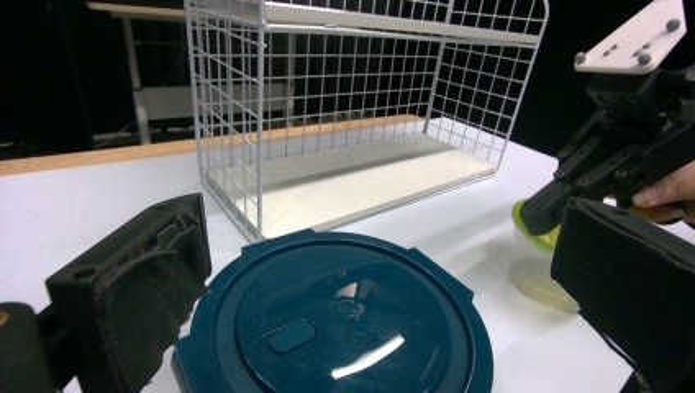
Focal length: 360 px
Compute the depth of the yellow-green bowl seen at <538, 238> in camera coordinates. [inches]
11.1 inches

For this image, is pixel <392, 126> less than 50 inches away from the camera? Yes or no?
yes

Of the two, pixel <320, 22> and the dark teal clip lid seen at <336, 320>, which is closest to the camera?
the dark teal clip lid seen at <336, 320>

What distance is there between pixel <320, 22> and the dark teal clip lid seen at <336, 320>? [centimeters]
20.8 centimeters

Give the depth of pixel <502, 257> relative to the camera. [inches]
14.2 inches

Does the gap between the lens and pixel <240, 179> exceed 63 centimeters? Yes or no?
no

